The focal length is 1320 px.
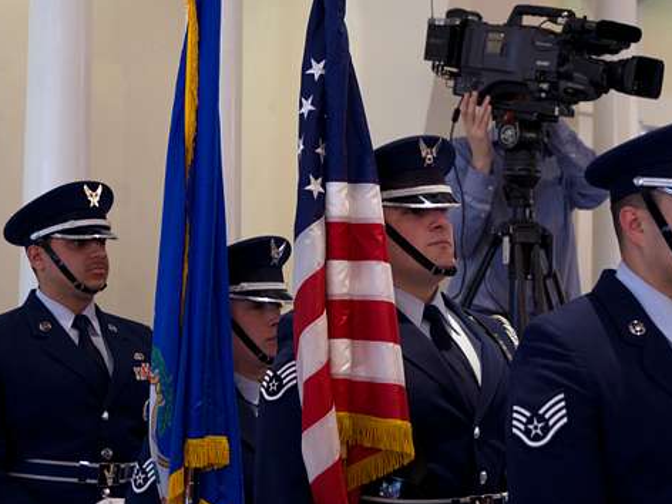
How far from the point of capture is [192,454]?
2899 mm

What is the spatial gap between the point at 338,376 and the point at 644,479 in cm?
80

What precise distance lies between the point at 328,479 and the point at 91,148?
3.20m

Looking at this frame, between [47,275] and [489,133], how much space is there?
4.62 ft

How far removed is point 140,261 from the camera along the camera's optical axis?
544 centimetres

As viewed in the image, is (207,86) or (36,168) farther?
(36,168)

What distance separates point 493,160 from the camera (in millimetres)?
4141

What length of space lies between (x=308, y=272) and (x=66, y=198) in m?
1.24

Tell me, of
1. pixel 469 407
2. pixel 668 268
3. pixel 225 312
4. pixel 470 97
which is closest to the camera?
pixel 668 268

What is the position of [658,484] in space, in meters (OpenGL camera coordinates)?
(0.48, -0.35, -1.96)

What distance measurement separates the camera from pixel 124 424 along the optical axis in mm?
3570

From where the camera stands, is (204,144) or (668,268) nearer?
(668,268)

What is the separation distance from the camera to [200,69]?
126 inches

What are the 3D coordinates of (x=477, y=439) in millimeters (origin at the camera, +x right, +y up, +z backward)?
(268, -354, -2480)

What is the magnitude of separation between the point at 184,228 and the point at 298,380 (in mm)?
692

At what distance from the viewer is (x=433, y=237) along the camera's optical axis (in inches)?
105

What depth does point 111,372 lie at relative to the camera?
3628 mm

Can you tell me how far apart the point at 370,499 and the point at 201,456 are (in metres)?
0.53

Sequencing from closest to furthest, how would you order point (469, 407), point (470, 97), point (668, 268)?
point (668, 268), point (469, 407), point (470, 97)

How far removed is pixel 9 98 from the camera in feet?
17.0

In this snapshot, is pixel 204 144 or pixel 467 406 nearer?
pixel 467 406

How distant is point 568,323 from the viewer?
2050 mm

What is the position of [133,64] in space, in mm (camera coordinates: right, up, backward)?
(-847, 782, -5521)
